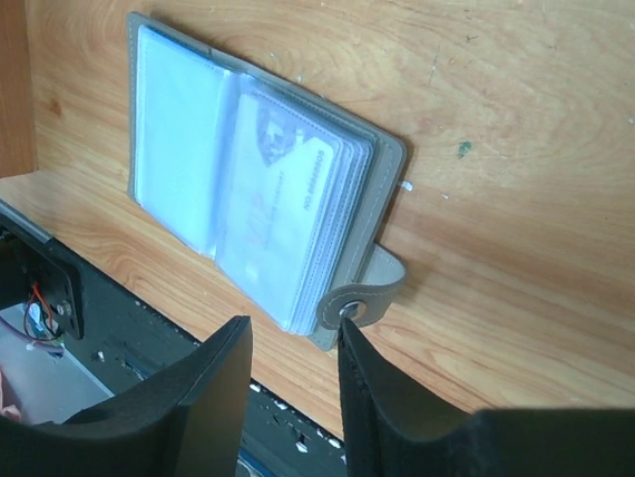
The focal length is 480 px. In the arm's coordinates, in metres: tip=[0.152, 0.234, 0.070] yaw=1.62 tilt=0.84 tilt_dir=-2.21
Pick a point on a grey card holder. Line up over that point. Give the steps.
Grey card holder: at (368, 273)
Spot straight below the gripper: (349, 296)
Gap right in the image ≈ -0.008 m (as if seen from straight overhead; perspective puts the point's pixel right of the landing spot)
Gap up in the image ≈ -0.001 m
Image right, in the arm's axes = (cos(yaw), sin(yaw)) = (cos(1.62), sin(1.62)) = (-0.049, 0.999)
Image up, in the arm's axes = (-sin(yaw), cos(yaw)) = (-0.999, -0.049)
Move = gap right × image right + gap up × image up = -0.008 × (-0.049, 0.999) + (-0.001) × (-0.999, -0.049) = (0.001, -0.008) m
New position = tip + move = (0.152, 0.234) + (0.001, -0.008) = (0.153, 0.226) m
Length of the move = √(0.001² + (-0.008)²) = 0.008 m
Lined up before moving (within 0.02 m)? 0.008 < 0.02, so yes
